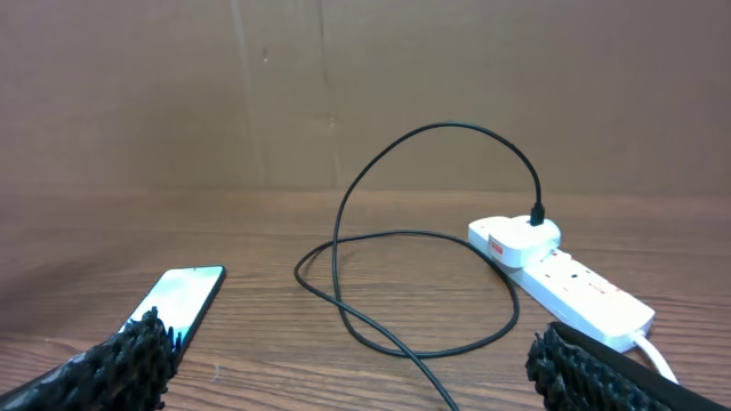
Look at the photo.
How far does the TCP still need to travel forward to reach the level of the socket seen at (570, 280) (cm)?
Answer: 21.9cm
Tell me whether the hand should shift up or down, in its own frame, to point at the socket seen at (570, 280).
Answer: down
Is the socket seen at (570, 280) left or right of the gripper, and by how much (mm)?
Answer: right by 197mm
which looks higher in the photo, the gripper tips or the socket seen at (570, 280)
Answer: the socket seen at (570, 280)
